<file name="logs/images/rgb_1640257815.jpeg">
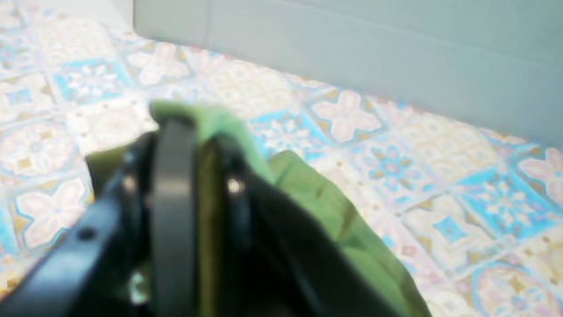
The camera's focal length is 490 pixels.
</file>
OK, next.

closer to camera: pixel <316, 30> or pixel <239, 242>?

I'd say pixel <239, 242>.

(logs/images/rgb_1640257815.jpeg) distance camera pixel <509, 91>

Close to 61.7 centimeters.

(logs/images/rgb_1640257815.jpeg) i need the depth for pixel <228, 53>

62.6 centimeters from the camera.

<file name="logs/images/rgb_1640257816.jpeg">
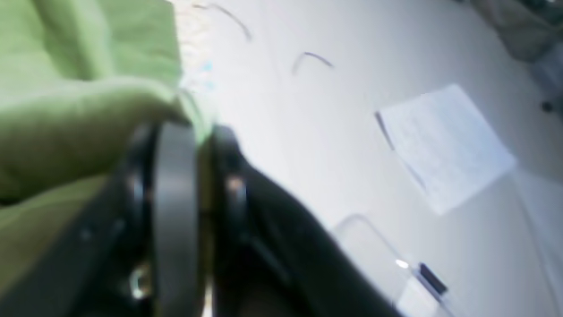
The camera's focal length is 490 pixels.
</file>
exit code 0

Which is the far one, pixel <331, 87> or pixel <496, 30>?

pixel <496, 30>

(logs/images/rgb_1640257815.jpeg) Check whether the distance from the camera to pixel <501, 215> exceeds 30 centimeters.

yes

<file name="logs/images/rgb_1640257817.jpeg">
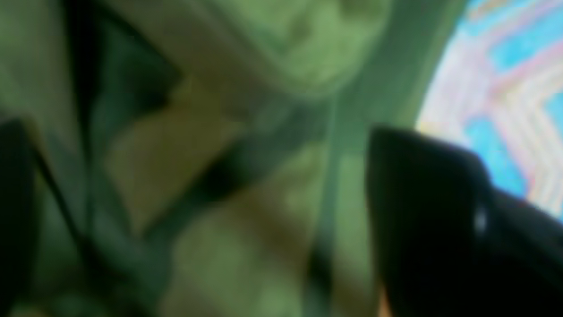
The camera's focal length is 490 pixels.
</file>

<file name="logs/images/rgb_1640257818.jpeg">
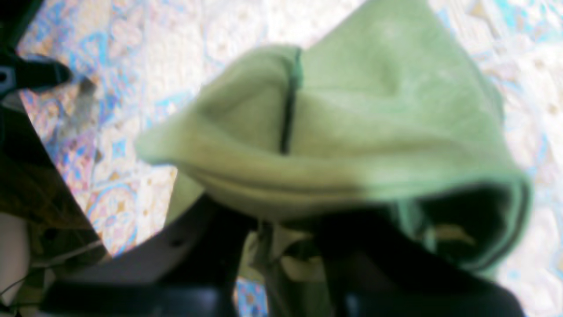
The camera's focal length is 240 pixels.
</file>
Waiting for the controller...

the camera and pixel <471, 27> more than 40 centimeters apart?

no

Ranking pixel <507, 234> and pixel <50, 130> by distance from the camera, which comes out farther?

Pixel <50, 130> is further away.

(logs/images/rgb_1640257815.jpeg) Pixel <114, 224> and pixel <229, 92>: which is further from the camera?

Probably pixel <229, 92>.

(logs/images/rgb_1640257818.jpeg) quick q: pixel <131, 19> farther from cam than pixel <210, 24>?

yes

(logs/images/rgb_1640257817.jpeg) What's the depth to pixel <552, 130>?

Approximately 11.0 centimeters.

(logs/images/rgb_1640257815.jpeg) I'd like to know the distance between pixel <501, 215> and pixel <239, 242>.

Around 50.4 centimeters, point to point.

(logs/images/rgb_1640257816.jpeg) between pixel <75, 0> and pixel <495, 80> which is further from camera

Pixel <495, 80> is more distant.

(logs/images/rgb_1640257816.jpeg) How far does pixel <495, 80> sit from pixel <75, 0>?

64.4 centimeters or so.

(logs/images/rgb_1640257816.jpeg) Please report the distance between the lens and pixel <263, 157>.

Maybe 46.5 centimeters.

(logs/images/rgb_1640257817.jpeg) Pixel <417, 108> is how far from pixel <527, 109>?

The distance is about 2.5 centimeters.

